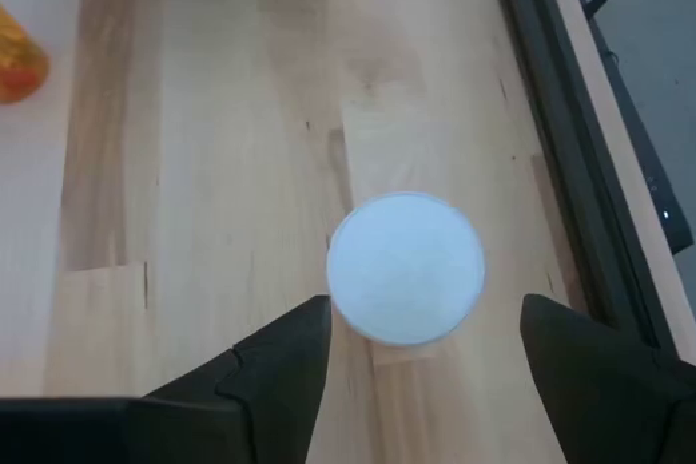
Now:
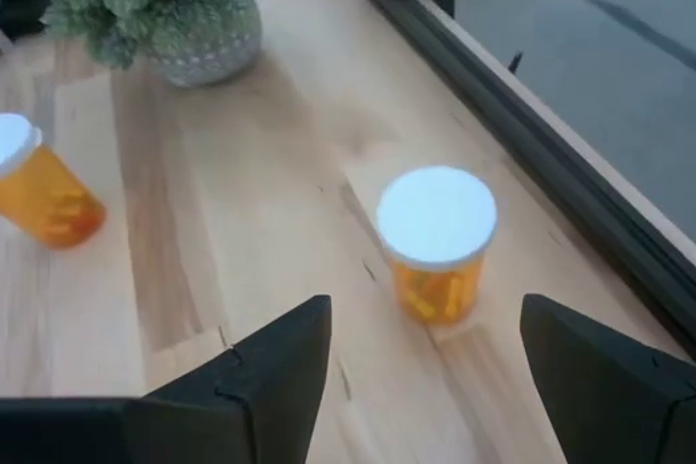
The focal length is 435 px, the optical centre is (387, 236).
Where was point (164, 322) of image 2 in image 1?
[86, 237]
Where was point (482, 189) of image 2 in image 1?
[475, 253]
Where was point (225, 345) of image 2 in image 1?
[145, 288]
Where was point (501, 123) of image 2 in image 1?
[550, 114]
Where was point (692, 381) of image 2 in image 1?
on the gripper
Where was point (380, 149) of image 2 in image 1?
[395, 93]
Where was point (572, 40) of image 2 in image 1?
out of view
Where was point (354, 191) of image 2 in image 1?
[346, 142]
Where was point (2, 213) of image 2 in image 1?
out of view
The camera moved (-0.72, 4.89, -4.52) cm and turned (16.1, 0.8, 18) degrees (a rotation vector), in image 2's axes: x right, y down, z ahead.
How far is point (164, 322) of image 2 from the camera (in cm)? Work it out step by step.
Same point in image 1: (86, 237)
Lens distortion: small
Without the rotation = (86, 237) rotated by (-16.1, -0.8, -18) degrees = (91, 466)
Disparity in y = 466 - 322 = 144 px
Pixels from centre = 466 - 236 = 230 px
Depth = (focal length · move down - pixels from centre · move ahead) / disparity = (435 · 4.89 - 230 · (-4.52)) / 144 = (2127.15 - (-1039.6)) / 144 = 3166.75 / 144 = 22.0 cm
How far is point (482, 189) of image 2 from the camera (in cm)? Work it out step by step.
Same point in image 1: (475, 253)
Lens distortion: small
Without the rotation = (475, 253) rotated by (-16.1, -0.8, -18) degrees = (493, 349)
Disparity in y = 349 - 189 = 160 px
Pixels from centre = 349 - 236 = 113 px
Depth = (focal length · move down - pixels from centre · move ahead) / disparity = (435 · 4.89 - 113 · (-4.52)) / 160 = (2127.15 - (-510.76)) / 160 = 2637.91 / 160 = 16.5 cm
